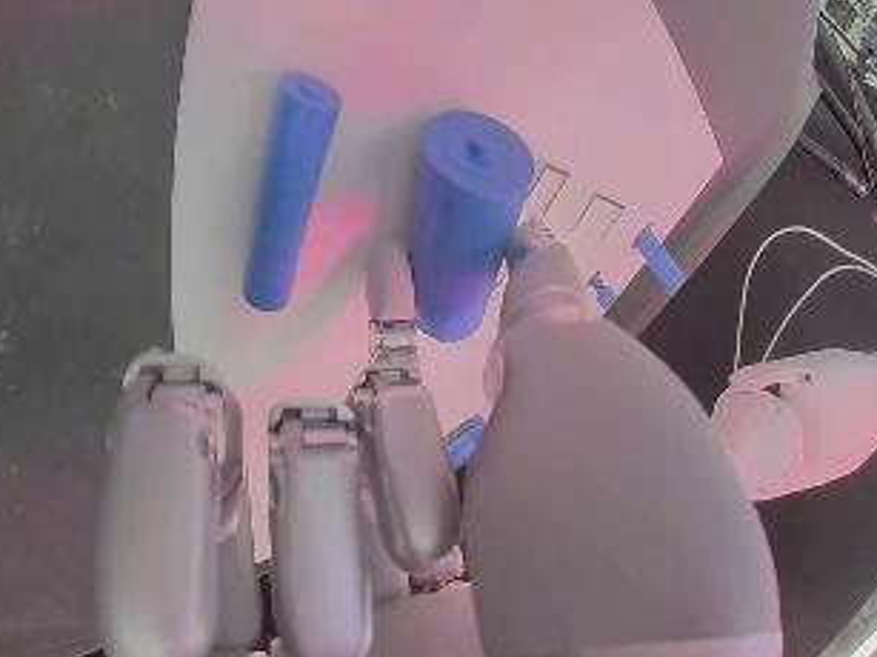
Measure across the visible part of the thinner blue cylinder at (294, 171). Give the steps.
Real size ≈ 4.9 cm
Edge pixels: (269, 308), (312, 78)
Size in the image = √((312 − 269)² + (308 − 78)²) = 234 px
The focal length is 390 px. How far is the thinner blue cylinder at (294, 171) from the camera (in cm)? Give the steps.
Depth = focal length × real size / size in the image = 390 × 4.9 / 234 = 8.2 cm
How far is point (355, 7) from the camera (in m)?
0.071
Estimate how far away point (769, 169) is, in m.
0.506
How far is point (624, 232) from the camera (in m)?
0.260
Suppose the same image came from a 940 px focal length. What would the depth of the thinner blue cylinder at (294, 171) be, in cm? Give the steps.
Depth = focal length × real size / size in the image = 940 × 4.9 / 234 = 19.7 cm
